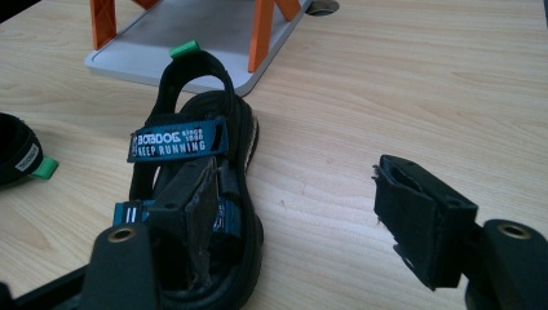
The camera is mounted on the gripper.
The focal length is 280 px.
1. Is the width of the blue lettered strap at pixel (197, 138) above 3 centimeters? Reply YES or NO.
NO
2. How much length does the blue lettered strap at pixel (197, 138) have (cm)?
5.8 centimeters
